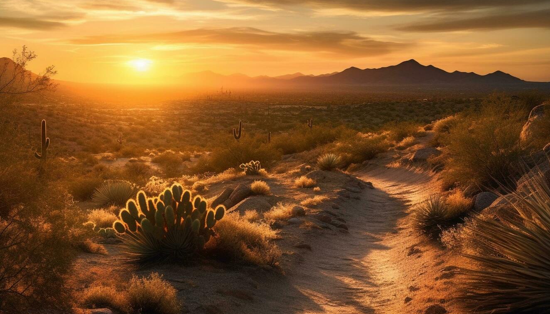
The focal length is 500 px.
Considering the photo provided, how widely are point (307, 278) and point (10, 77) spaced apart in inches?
236

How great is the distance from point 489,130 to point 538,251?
9.96 meters

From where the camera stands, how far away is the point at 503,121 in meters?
16.8

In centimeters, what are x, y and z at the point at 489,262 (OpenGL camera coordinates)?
(245, -122, -593)

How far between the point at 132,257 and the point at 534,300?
640cm

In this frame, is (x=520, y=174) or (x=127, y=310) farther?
(x=520, y=174)

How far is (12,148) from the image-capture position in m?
5.15

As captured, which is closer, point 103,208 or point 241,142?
point 103,208

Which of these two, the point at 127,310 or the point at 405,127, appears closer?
the point at 127,310

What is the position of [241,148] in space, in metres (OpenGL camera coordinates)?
(-1.72, 0.42, -25.37)

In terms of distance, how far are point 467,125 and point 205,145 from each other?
28.6 meters

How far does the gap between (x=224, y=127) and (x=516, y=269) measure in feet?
196

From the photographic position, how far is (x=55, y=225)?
16.8 feet

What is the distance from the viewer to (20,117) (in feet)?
146

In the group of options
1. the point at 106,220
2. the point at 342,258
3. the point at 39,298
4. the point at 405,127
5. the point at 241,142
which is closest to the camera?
the point at 39,298

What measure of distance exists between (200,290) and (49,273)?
292 cm

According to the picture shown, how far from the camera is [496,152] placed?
1406cm

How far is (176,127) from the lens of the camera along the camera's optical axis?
6163 centimetres

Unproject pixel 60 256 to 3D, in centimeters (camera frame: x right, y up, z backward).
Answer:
(-224, -104, -510)

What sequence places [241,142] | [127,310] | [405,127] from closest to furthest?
[127,310], [241,142], [405,127]

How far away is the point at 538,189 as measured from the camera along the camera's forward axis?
6.15 m

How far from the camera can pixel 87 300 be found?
6265 mm

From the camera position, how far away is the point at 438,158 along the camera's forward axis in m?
20.0
